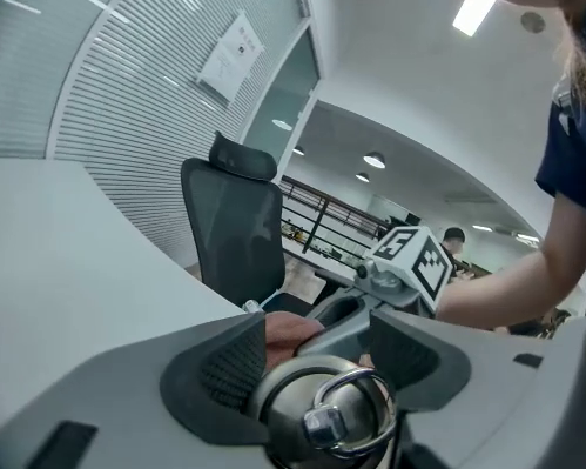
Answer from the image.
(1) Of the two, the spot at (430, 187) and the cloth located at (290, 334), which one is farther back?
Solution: the spot at (430, 187)
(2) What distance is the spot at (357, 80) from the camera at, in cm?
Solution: about 183.3 centimeters
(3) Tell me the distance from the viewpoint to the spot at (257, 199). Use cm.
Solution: about 79.7 centimeters
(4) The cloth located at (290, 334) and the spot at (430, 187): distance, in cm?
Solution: about 509.4 centimeters
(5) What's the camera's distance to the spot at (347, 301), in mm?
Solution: about 203 millimeters
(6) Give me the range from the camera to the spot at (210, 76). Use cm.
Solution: about 71.4 centimeters
